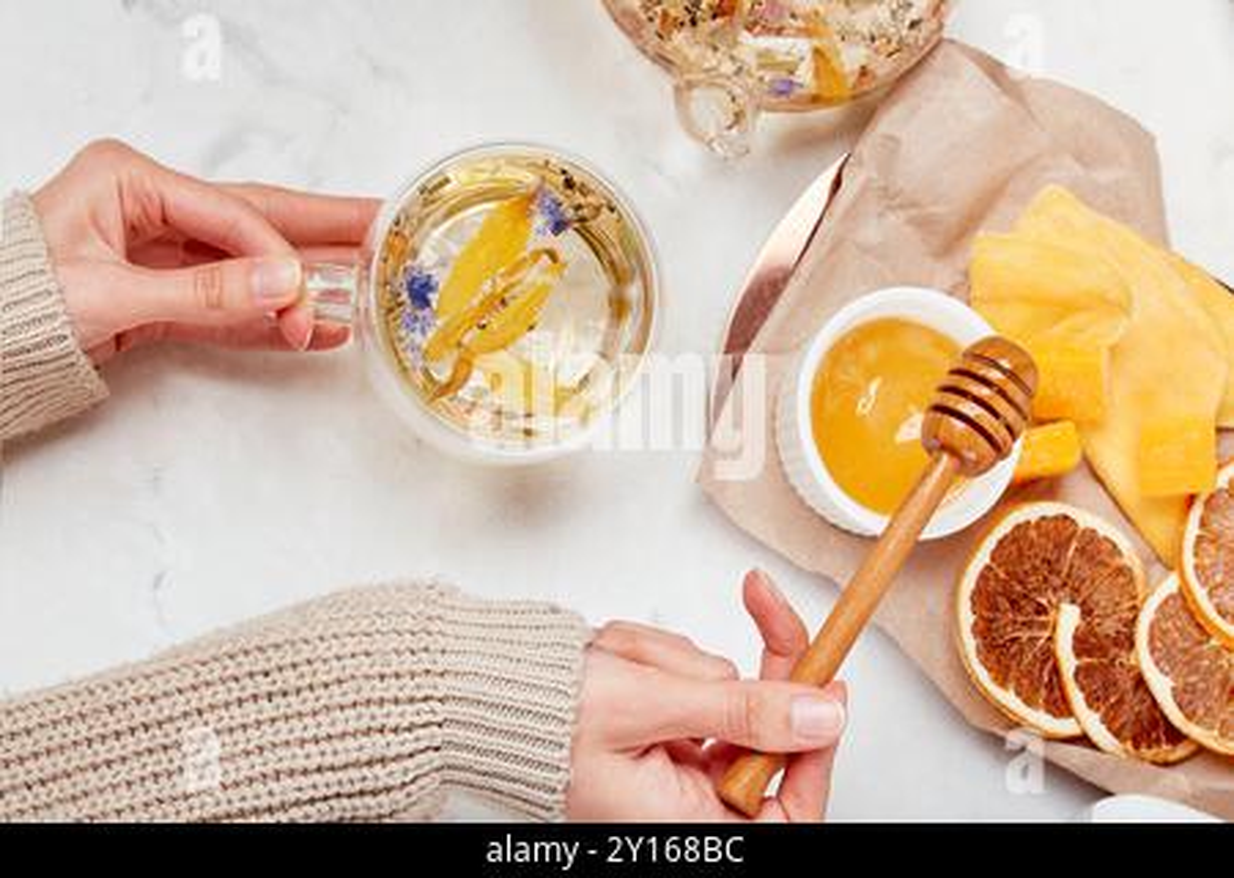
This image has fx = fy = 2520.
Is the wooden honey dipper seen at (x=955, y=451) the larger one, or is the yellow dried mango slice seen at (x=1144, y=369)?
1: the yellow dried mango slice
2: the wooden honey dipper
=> 2
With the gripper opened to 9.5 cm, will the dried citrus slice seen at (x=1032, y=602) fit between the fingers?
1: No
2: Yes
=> 2
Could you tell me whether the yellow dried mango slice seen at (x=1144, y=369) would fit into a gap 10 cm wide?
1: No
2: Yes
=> 2
